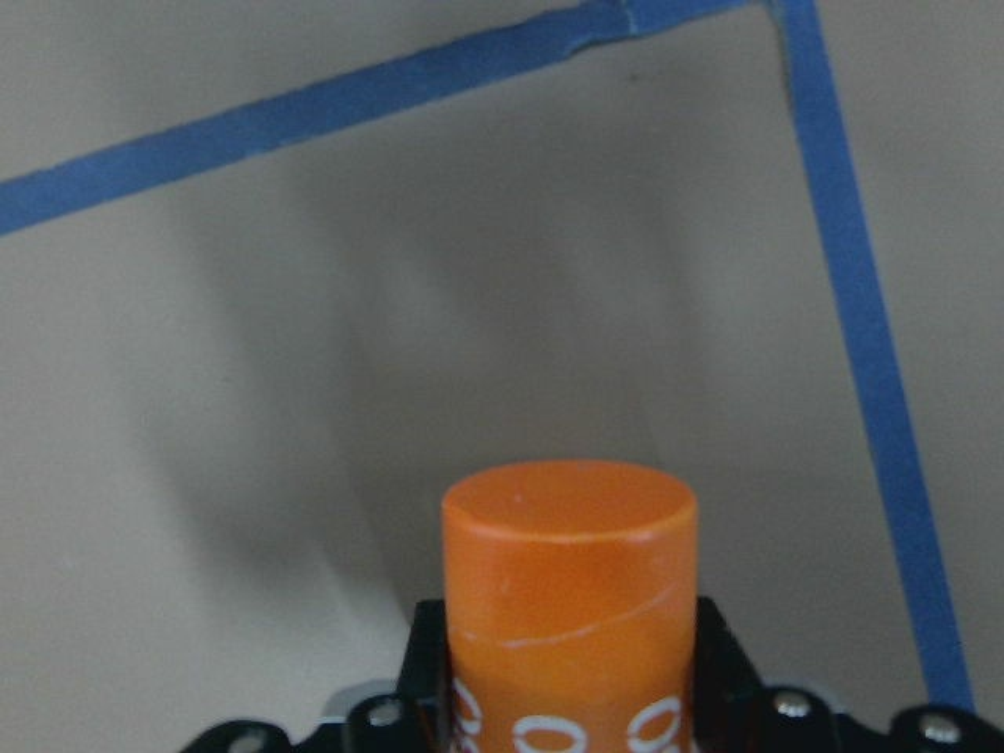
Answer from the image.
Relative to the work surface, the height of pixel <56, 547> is 0 in.
